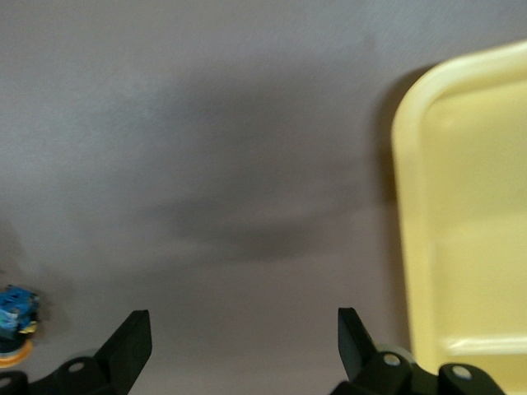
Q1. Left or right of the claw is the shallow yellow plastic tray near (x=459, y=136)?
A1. The shallow yellow plastic tray near (x=459, y=136)? right.

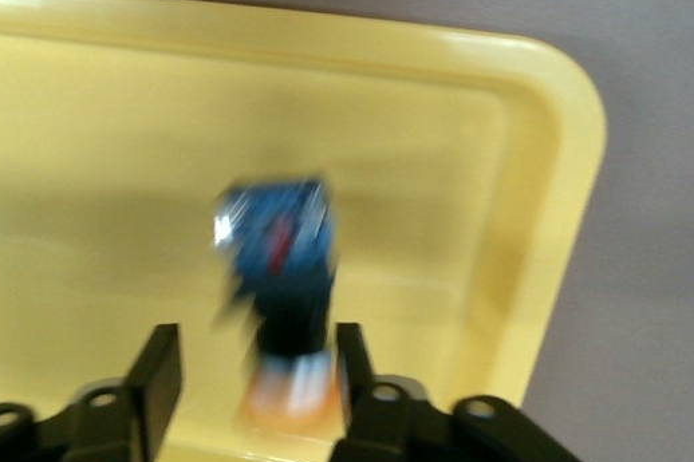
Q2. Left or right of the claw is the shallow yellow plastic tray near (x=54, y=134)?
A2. The shallow yellow plastic tray near (x=54, y=134)? left.

